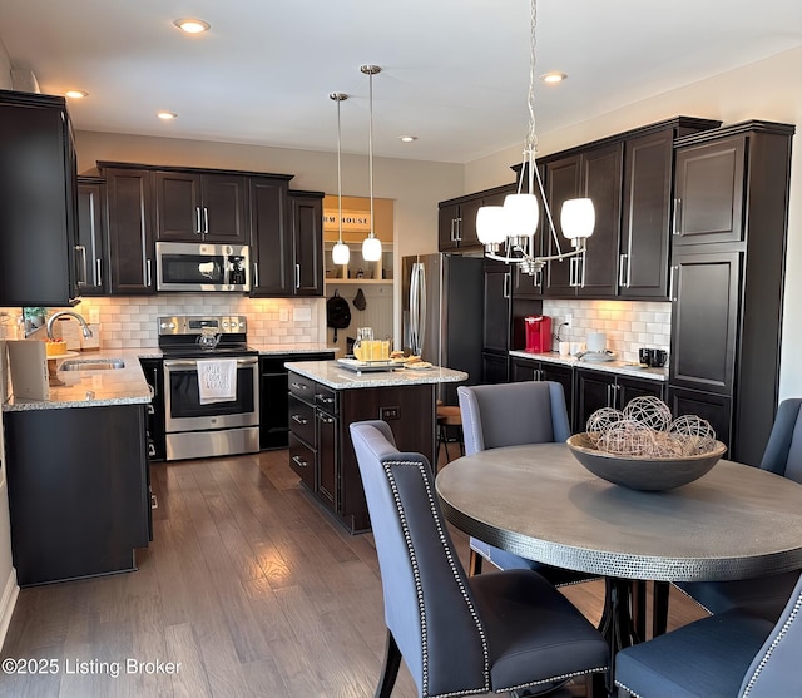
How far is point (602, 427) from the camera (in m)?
2.133
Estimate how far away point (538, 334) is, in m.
5.594
